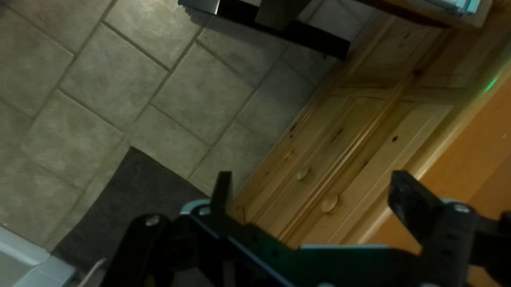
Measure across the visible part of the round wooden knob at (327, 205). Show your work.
Physical span ~ 4.1 cm
Endpoints: (324, 213), (333, 194)
Apparent span = sqrt((333 - 324)**2 + (213 - 194)**2) = 21 px
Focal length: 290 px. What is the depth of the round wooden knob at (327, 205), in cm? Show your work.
Depth = focal length * physical span / apparent span = 290 * 4.1 / 21 = 56.6 cm
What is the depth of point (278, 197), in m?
0.848
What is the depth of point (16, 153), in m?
1.147
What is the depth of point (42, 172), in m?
1.166
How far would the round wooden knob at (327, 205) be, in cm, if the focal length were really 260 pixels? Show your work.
Depth = focal length * physical span / apparent span = 260 * 4.1 / 21 = 50.8 cm
